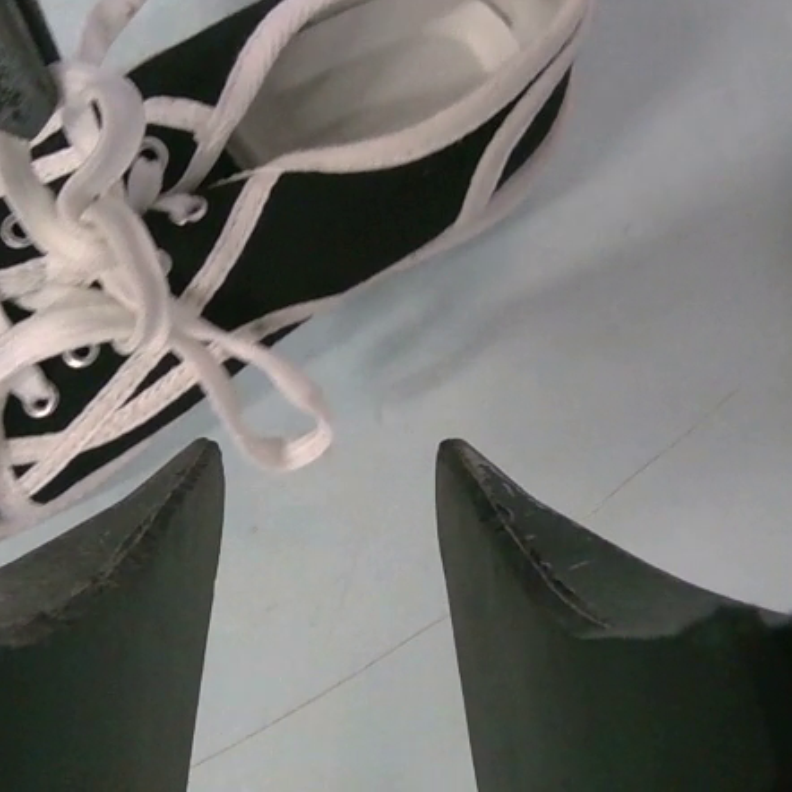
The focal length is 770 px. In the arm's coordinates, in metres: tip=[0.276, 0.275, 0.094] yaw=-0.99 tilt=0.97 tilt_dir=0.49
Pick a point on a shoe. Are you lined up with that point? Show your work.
Shoe: at (18, 316)
Spot straight below the gripper: (298, 446)
Gap right in the image: about -0.069 m
Gap up in the image: about 0.033 m
Image right, in the arm's axes = (cos(yaw), sin(yaw)) = (cos(-0.99), sin(-0.99)) = (0.549, -0.836)
Image up, in the arm's axes = (-sin(yaw), cos(yaw)) = (0.836, 0.549)
Move = gap right * image right + gap up * image up = -0.069 * (0.549, -0.836) + 0.033 * (0.836, 0.549) = (-0.010, 0.076) m
New position = tip + move = (0.276, 0.275) + (-0.010, 0.076) = (0.266, 0.351) m
Distance to move = sqrt((-0.010)^2 + 0.076^2) = 0.077 m
Lined up (within 0.02 m)? 0.077 >= 0.02, so no
